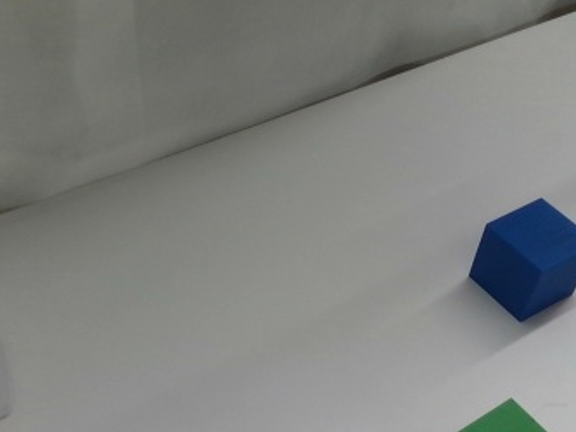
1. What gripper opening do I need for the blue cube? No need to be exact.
7 centimeters
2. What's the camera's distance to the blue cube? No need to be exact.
45 centimeters
